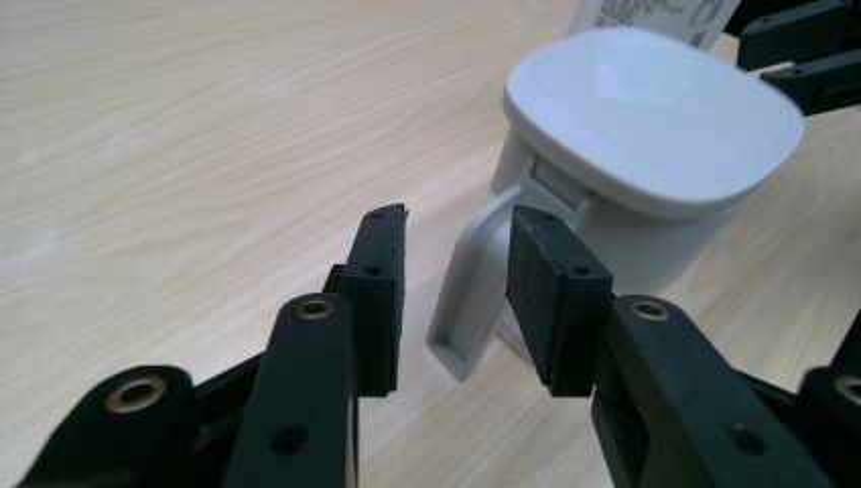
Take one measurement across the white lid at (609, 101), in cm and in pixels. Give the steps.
Real span ≈ 7.3 cm
Opposite edges: (526, 60), (762, 178)
Span in pixels = √((762 − 526)² + (178 − 60)²) = 264 px
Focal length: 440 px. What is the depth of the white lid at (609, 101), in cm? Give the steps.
Depth = focal length × real span ÷ span in pixels = 440 × 7.3 ÷ 264 = 12.2 cm
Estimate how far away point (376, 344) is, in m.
0.083
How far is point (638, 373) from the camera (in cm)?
6.4
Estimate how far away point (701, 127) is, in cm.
12.4
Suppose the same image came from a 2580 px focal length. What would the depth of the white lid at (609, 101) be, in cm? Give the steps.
Depth = focal length × real span ÷ span in pixels = 2580 × 7.3 ÷ 264 = 71.3 cm
